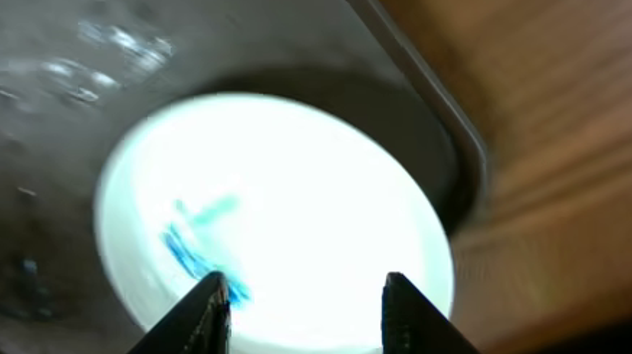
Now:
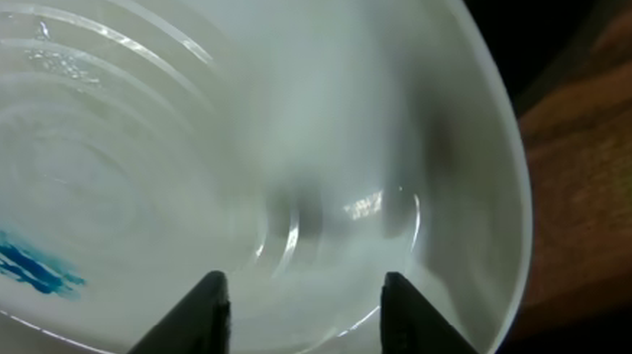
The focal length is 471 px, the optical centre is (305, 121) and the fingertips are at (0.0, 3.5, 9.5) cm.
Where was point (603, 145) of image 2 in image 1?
[498, 257]
